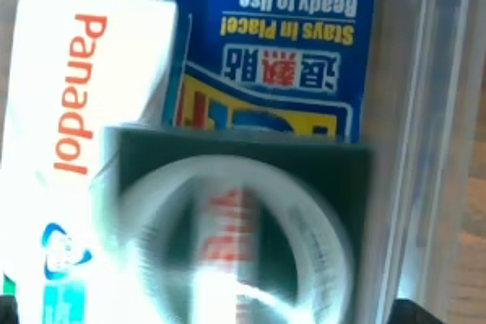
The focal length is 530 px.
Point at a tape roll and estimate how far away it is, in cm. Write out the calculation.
Pixel: (155, 199)
Edges: (130, 278), (349, 263)
Size in pixels = √((349 - 130)² + (278 - 263)²) = 220 px
Physical size ≈ 6.1 cm
Distance = focal length × physical size / size in pixels = 530 × 6.1 / 220 = 14.7 cm
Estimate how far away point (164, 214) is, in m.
0.15
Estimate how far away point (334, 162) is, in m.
0.14
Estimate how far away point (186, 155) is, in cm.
14.7
